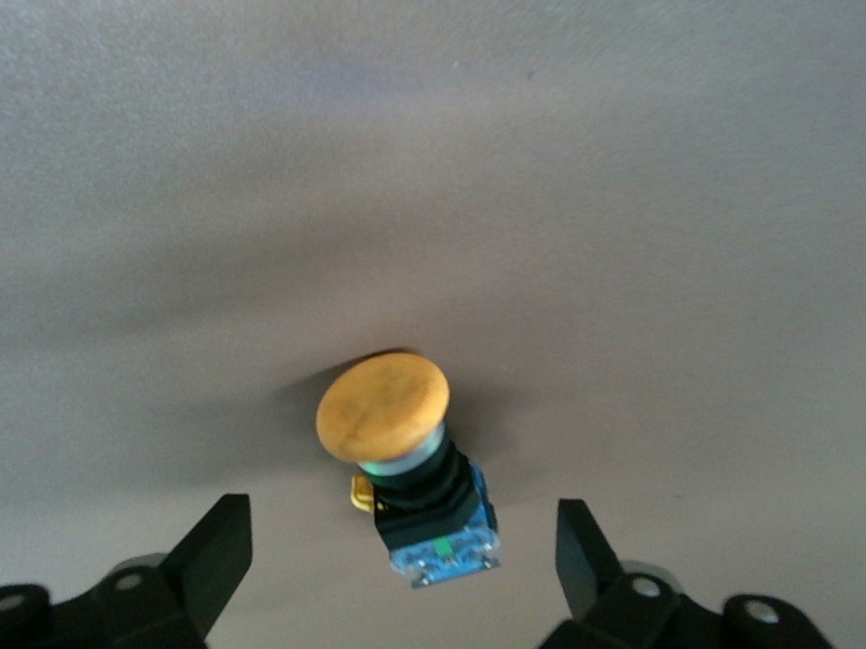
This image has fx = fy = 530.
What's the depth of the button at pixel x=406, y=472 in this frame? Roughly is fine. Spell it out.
one hundred fifty-one millimetres

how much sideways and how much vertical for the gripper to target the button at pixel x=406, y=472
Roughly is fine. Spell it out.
right by two millimetres / up by twenty-two millimetres

